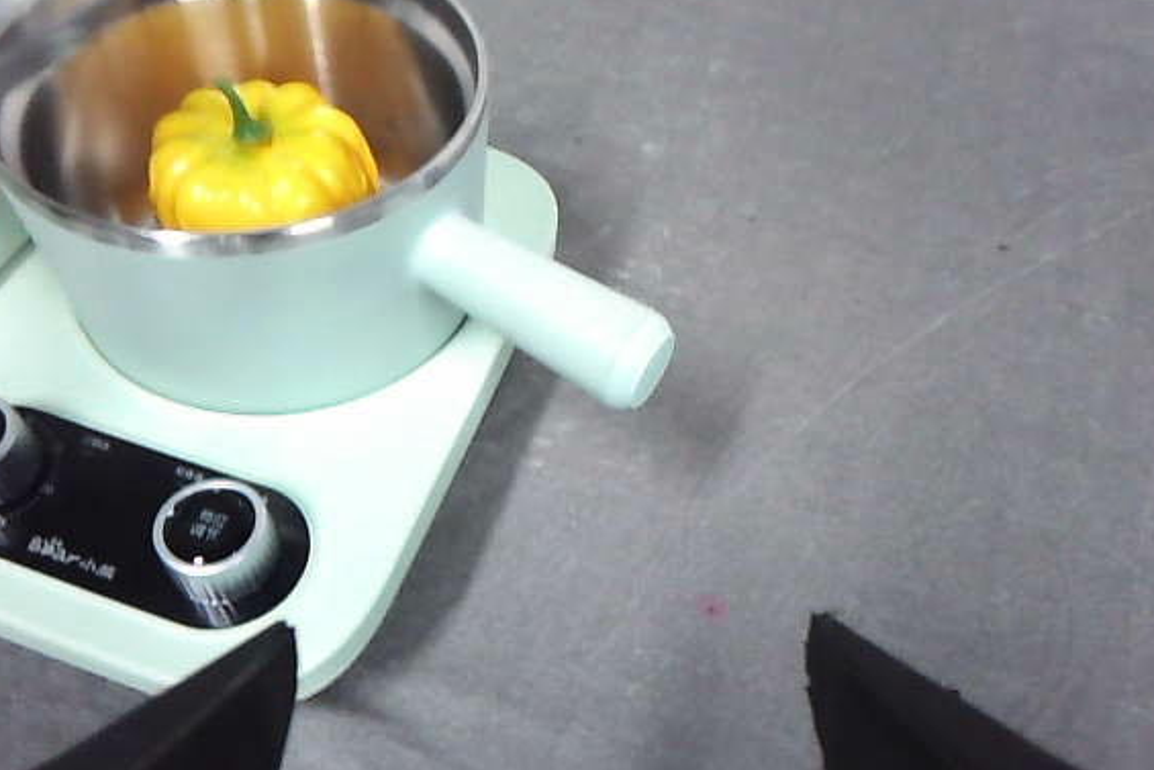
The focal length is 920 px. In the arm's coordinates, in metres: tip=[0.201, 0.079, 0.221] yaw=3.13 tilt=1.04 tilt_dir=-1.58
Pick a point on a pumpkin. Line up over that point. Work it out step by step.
Pumpkin: at (264, 152)
Spot straight below the gripper: below the picture
Error right in the picture ≈ -0.101 m
Error up in the picture ≈ 0.223 m
Picture right, in the arm's axes = (cos(yaw), sin(yaw)) = (cos(3.13), sin(3.13)) = (-1.000, 0.012)
Picture up, in the arm's axes = (-sin(yaw), cos(yaw)) = (-0.012, -1.000)
Move = error right * picture right + error up * picture up = -0.101 * (-1.000, 0.012) + 0.223 * (-0.012, -1.000) = (0.098, -0.224) m
Target = tip + move = (0.201, 0.079) + (0.098, -0.224) = (0.299, -0.145) m
Length of the move = sqrt(0.098^2 + (-0.224)^2) = 0.244 m
Already lined up (within 0.02 m)? 0.244 >= 0.02, so no
